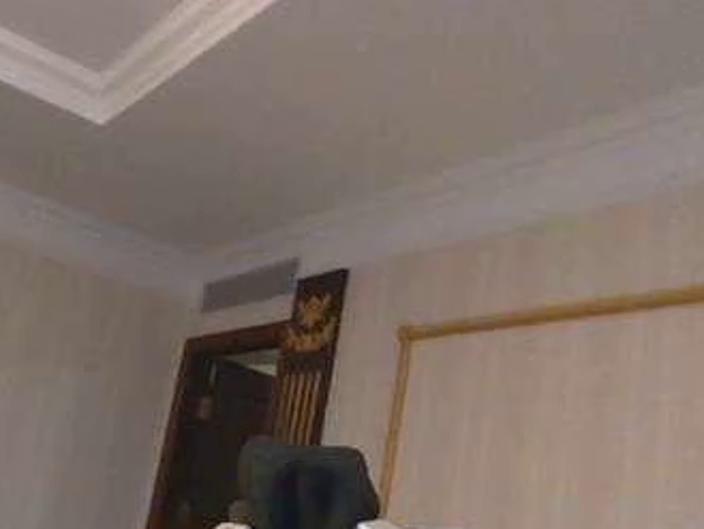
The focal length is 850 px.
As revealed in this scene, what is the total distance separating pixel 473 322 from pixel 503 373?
20.6cm

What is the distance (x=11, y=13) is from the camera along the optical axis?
249.3 centimetres

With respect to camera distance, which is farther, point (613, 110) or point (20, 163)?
point (20, 163)

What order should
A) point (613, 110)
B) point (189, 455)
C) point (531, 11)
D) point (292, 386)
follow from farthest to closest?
point (189, 455), point (292, 386), point (613, 110), point (531, 11)

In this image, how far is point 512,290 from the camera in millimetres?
2551

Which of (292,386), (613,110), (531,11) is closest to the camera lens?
(531,11)

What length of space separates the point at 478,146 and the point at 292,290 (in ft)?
3.54

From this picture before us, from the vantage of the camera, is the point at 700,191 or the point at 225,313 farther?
the point at 225,313

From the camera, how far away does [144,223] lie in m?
3.72

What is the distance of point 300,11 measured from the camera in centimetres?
215.1

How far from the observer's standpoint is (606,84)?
7.591ft

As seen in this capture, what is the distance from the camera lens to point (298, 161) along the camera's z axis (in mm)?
2949

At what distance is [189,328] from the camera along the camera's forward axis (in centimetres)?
400.3

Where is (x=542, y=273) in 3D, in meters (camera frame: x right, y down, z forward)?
(0.532, 0.028, 2.492)

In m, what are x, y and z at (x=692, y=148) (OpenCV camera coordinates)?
(0.847, -0.287, 2.271)

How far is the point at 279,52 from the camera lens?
233.7cm

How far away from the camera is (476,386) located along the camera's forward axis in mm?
2526

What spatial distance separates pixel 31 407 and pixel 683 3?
282.2 cm

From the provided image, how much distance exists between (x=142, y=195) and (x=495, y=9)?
6.016ft

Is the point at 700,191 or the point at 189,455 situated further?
the point at 189,455

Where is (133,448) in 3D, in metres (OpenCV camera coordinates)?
(-1.004, 0.847, 3.751)

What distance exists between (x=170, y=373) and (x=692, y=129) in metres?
2.54

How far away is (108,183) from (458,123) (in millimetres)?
1513
